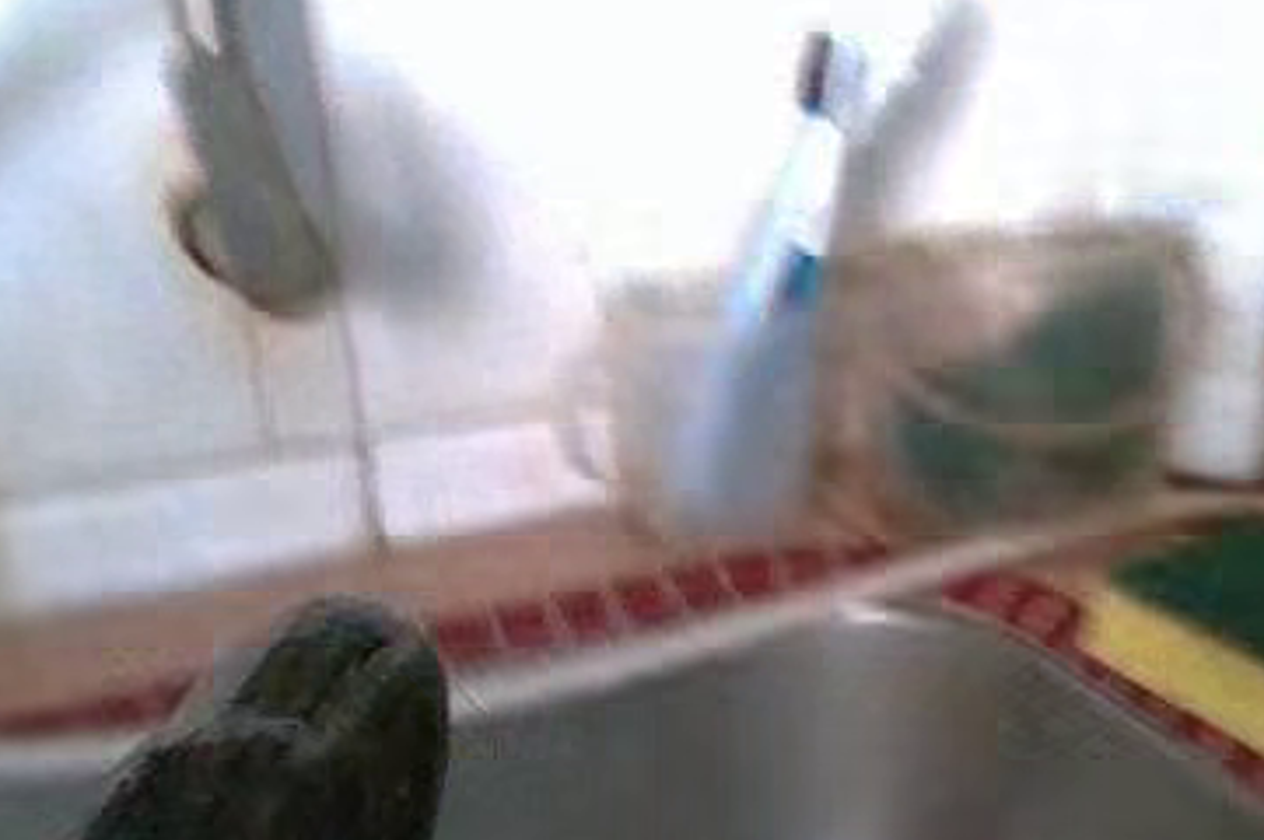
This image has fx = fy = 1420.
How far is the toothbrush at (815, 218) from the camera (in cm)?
43.0
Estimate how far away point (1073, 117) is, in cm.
51.5
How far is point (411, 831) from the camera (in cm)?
9.5
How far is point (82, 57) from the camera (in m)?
0.375
